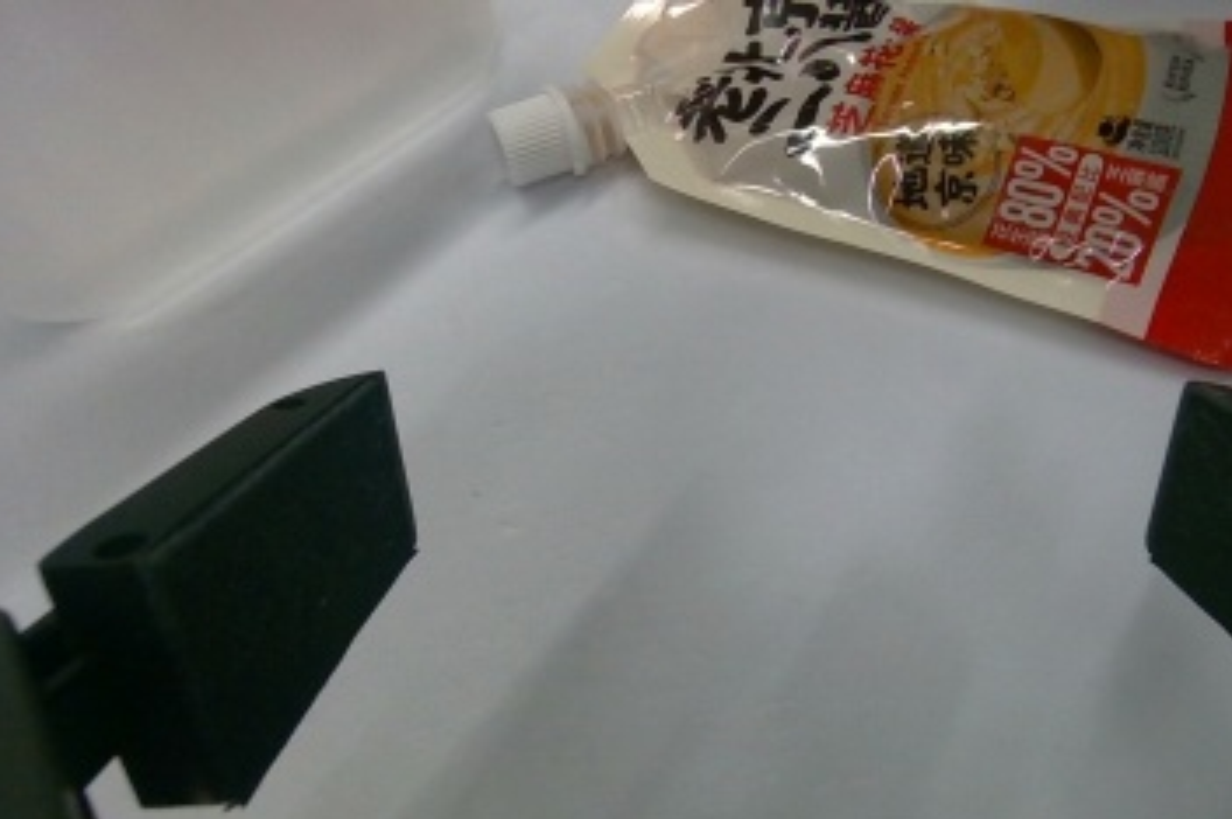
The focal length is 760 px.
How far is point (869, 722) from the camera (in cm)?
11.8
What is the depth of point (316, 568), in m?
0.07
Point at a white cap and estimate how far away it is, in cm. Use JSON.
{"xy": [533, 124], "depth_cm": 16.7}
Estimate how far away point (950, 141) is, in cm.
15.2
